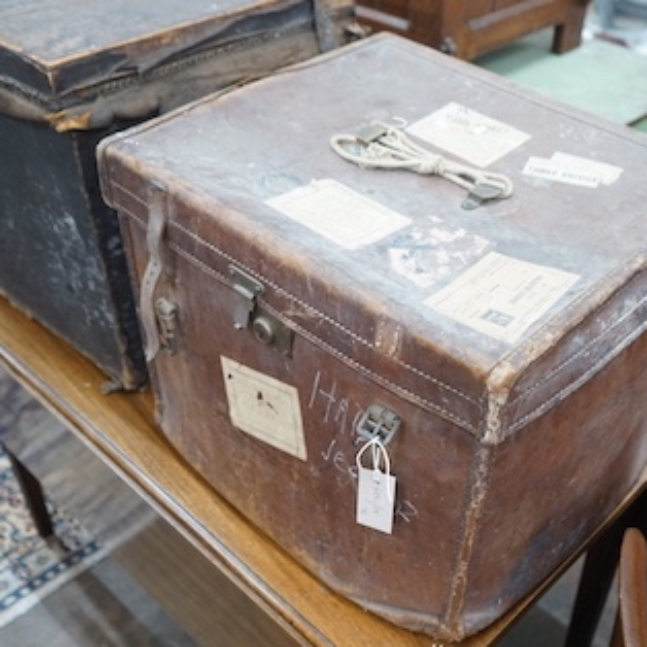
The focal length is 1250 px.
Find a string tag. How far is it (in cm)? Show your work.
Position in the image: (376, 487)
Edges: (373, 437), (378, 530)
Size in the image = √((378 − 373)² + (530 − 437)²) = 93 px
Actual size ≈ 10.1 cm
Distance = focal length × actual size / size in the image = 1250 × 10.1 / 93 = 135.8 cm
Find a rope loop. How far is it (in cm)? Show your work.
Position in the image: (419, 161)
Edges: (336, 134), (512, 192)
Size in the image = √((512 − 336)² + (192 − 134)²) = 185 px
Actual size ≈ 22.1 cm
Distance = focal length × actual size / size in the image = 1250 × 22.1 / 185 = 149.3 cm
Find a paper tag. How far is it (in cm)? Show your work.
Position in the image: (501, 295)
Edges: (429, 305), (577, 279)
Size in the image = √((577 − 429)² + (305 − 279)²) = 150 px
Actual size ≈ 15.5 cm
Distance = focal length × actual size / size in the image = 1250 × 15.5 / 150 = 129.2 cm
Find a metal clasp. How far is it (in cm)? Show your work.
Position in the image: (256, 314)
Edges: (231, 266), (285, 355)
Size in the image = √((285 − 231)² + (355 − 266)²) = 104 px
Actual size ≈ 11.4 cm
Distance = focal length × actual size / size in the image = 1250 × 11.4 / 104 = 137.0 cm
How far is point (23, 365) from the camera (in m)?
1.898
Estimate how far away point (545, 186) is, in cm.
146.4
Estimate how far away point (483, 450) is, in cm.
124.9
